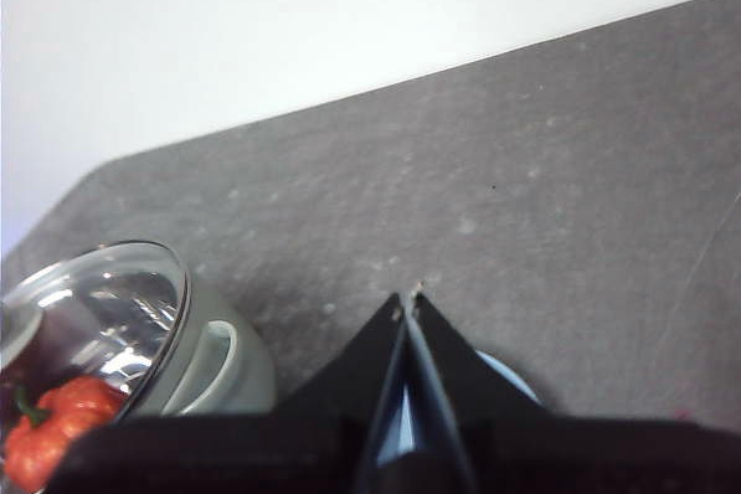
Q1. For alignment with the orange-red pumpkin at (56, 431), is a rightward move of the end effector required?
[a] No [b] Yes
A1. a

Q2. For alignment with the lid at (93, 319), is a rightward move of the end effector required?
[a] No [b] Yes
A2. a

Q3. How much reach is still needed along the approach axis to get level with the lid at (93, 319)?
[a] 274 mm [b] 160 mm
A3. a

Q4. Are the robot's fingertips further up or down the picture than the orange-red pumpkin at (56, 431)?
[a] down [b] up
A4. b

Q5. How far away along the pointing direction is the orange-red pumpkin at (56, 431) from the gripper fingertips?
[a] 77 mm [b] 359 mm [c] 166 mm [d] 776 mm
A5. c

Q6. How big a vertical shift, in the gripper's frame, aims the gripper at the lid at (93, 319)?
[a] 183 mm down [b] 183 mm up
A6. a

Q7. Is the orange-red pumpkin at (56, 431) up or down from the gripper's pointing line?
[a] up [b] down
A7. b

